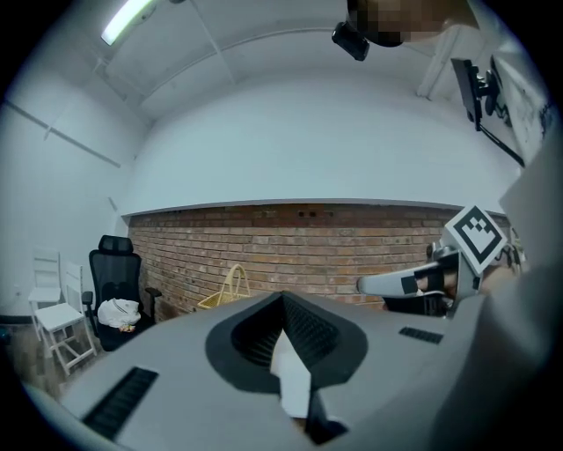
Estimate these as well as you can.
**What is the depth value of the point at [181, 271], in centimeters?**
94.2 cm

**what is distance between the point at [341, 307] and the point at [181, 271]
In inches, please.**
50.2 in

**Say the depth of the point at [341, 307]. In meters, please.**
0.068 m

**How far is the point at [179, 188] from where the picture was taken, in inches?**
36.5 in

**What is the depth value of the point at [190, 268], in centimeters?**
93.2 cm

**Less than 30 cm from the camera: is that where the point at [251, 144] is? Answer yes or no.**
no

